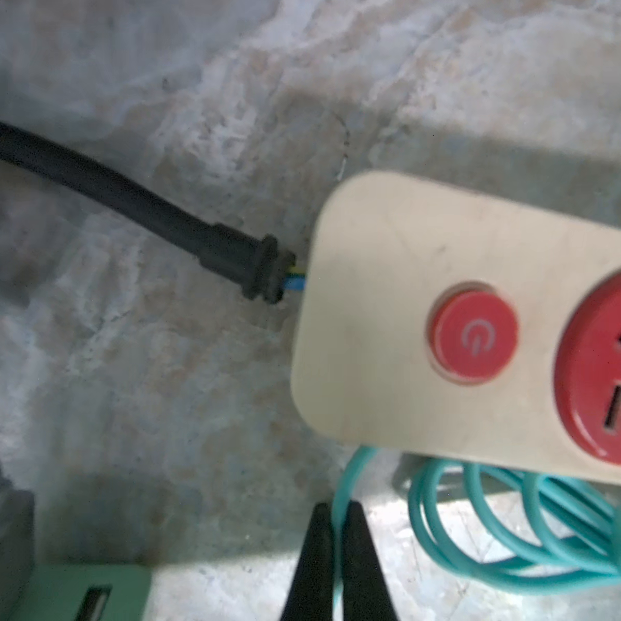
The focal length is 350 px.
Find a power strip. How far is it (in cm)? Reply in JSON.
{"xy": [511, 335], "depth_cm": 6.5}
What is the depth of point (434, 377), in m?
0.067
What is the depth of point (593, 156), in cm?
9.4
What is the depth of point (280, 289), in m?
0.076
